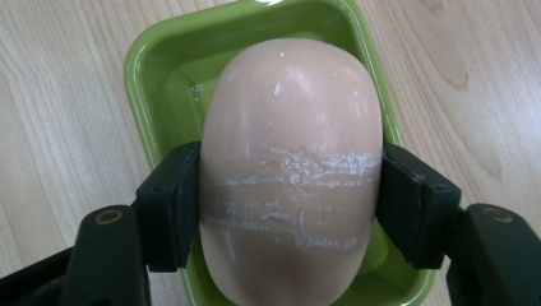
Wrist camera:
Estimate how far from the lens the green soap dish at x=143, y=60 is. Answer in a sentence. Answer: That's 10.0 centimetres.
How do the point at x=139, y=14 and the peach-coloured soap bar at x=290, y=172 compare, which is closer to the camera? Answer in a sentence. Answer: The peach-coloured soap bar at x=290, y=172 is in front.
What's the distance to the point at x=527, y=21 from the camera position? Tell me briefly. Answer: 14.6 centimetres, roughly.
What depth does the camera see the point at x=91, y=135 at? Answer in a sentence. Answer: I'd estimate 13.1 centimetres.
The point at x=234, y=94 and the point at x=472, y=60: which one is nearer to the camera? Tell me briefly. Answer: The point at x=234, y=94, it seems.
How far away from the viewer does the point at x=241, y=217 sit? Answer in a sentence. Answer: It's roughly 8.1 centimetres from the lens.
